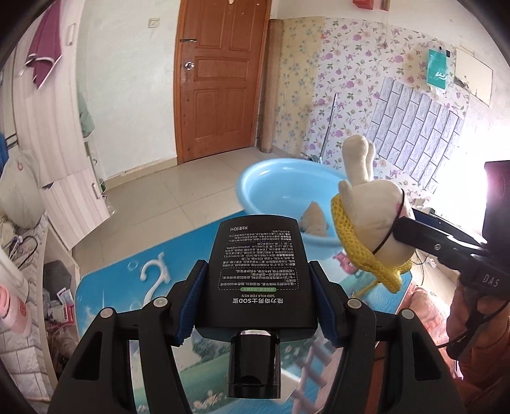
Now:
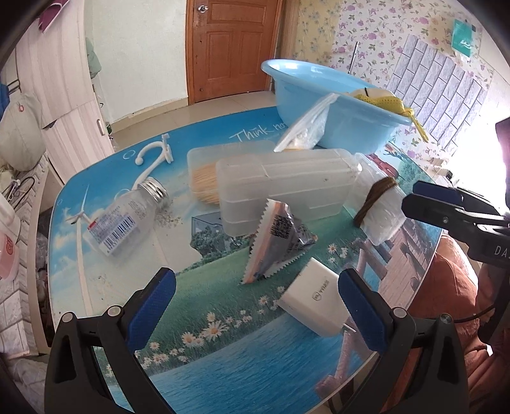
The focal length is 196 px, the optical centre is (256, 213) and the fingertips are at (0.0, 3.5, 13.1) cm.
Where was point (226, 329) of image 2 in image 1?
[219, 399]
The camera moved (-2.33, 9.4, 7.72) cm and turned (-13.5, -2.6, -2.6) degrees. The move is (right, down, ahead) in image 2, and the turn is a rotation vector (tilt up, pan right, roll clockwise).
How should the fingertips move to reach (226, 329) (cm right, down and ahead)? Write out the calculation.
Same point in image 1: (219, 399)
Lens distortion: too large to triangulate
Depth by eye: about 11.7 cm
Right of the camera: about -2.1 cm
Down from the camera: about 8.0 cm
From the fingertips = (right, down, depth) - fingertips = (-2.1, 8.0, 11.7) - (0.0, 3.5, 13.1) = (-2.1, 4.5, -1.4) cm
Between the fingers? no
